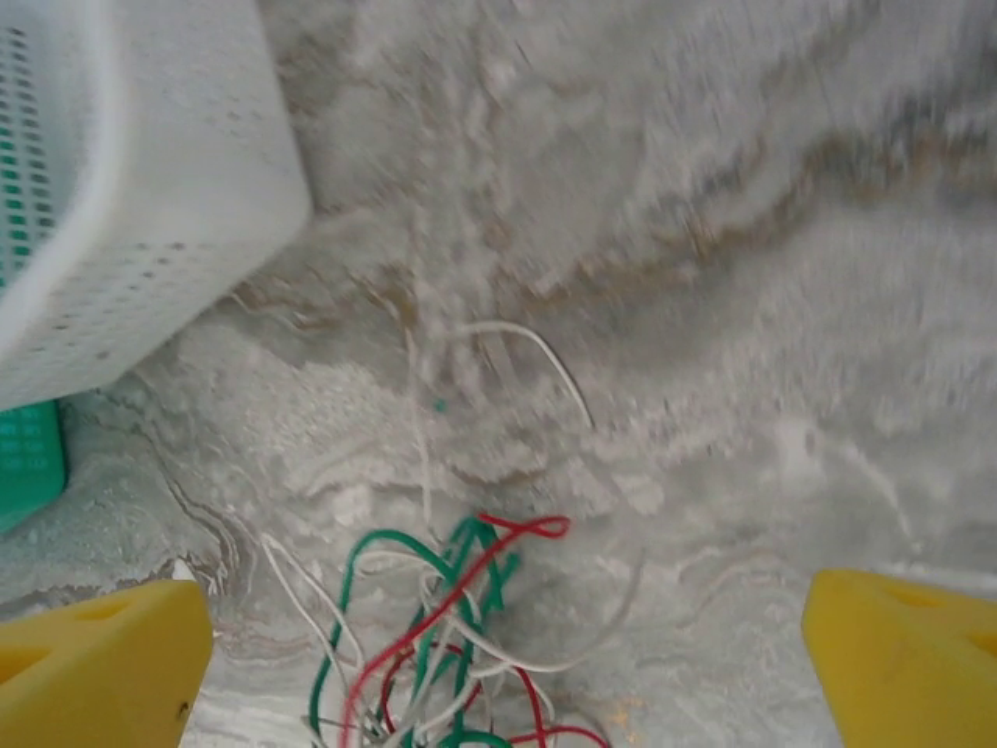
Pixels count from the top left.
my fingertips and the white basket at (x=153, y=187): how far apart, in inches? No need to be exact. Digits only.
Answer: 7
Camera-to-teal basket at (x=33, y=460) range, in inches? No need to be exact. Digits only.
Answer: 14
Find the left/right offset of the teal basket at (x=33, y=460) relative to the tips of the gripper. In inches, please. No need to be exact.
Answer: left 11
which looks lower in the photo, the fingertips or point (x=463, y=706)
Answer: point (x=463, y=706)
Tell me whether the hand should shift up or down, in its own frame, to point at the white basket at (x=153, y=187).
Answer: up
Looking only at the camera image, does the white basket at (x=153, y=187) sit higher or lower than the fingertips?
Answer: higher
